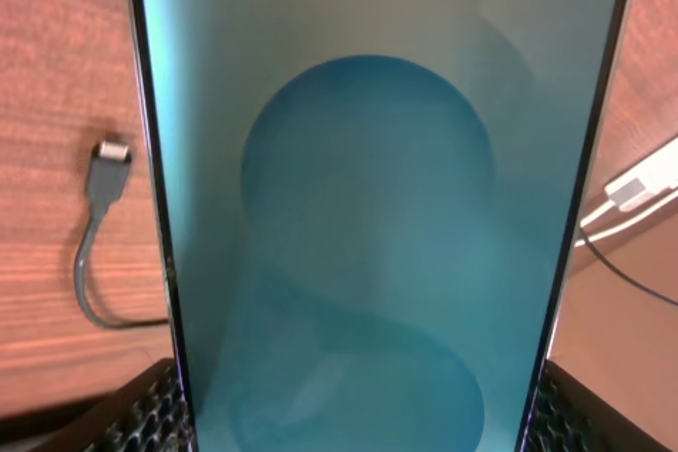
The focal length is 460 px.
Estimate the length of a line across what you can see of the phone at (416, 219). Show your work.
Real size ≈ 6.8 cm
Opposite edges: (160, 219), (574, 219)
Size in pixels = 574 − 160 = 414 px
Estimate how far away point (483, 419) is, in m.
0.086
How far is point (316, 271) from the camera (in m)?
0.076
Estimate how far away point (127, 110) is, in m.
0.143
